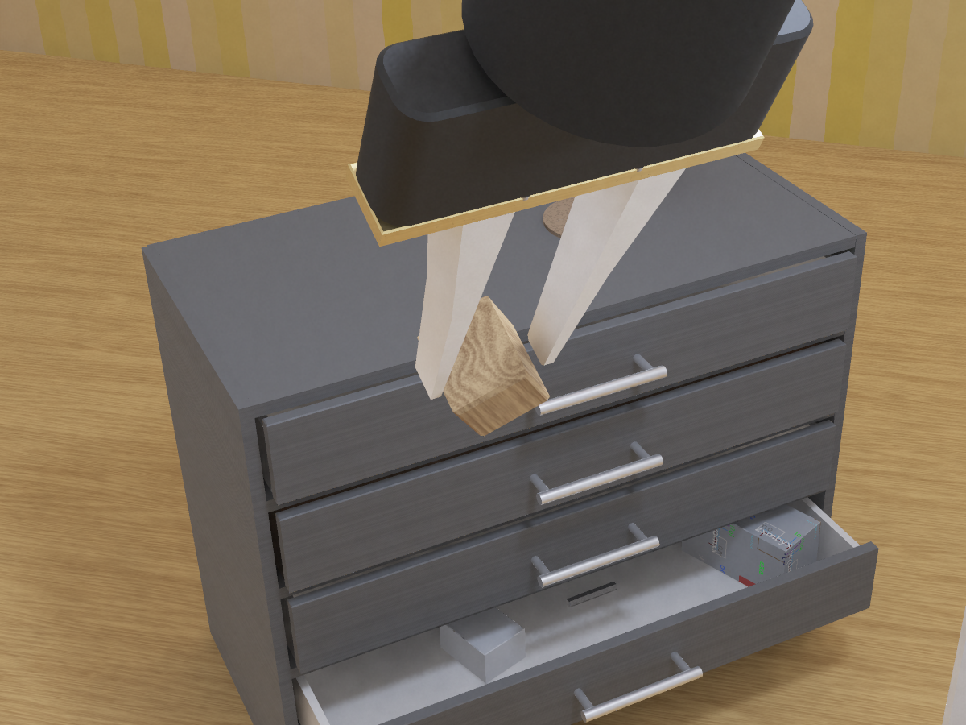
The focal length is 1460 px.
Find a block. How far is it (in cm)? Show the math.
Pixel: (493, 374)
Edge pixels: (444, 387), (522, 345)
Span in pixels = √((522 − 444)² + (387 − 345)²) = 89 px
True span ≈ 2.8 cm
Distance from the camera = focal length × true span / span in pixels = 1460 × 2.8 / 89 = 45.9 cm
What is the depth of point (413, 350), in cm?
122.5
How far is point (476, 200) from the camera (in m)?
0.36
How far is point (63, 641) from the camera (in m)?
1.66
